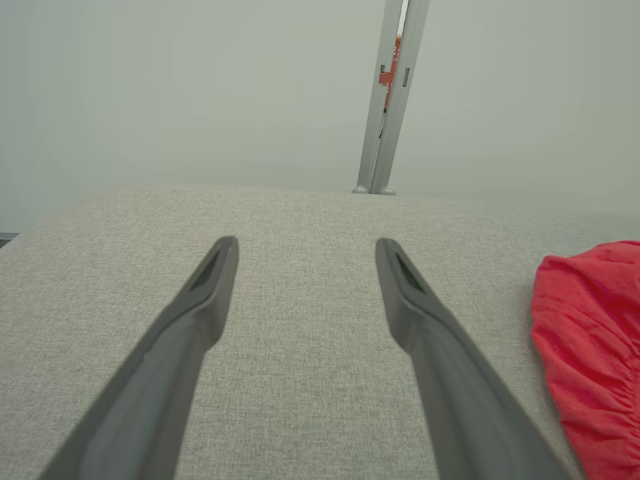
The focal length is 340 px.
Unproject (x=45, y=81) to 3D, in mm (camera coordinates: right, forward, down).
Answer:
(-546, 600, -316)

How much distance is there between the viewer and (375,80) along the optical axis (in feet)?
2.182

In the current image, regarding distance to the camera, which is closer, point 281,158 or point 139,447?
point 139,447

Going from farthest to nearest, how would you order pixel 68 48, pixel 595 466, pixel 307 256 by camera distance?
pixel 68 48 → pixel 307 256 → pixel 595 466

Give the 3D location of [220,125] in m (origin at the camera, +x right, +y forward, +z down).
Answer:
(-0.210, 0.685, -0.242)

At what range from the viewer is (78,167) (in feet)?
2.295

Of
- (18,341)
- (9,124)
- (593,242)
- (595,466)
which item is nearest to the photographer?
(595,466)

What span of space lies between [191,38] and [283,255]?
0.528m

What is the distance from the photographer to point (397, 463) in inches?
7.08

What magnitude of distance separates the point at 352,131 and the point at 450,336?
2.278 feet

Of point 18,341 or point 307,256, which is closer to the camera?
point 18,341

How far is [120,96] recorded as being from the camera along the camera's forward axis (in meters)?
0.632

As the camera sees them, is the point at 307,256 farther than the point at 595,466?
Yes

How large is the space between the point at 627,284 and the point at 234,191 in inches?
15.23

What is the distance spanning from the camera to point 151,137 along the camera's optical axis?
68.3 centimetres

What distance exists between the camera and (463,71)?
66.7 cm

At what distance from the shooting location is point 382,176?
78.4 cm

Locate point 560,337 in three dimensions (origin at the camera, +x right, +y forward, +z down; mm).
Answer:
(159, 228, 64)

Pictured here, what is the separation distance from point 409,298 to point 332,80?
665mm

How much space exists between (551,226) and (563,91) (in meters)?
0.463

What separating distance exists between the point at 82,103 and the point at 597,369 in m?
0.857

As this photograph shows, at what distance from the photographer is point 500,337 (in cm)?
25.3

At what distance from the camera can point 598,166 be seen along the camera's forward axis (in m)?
0.800
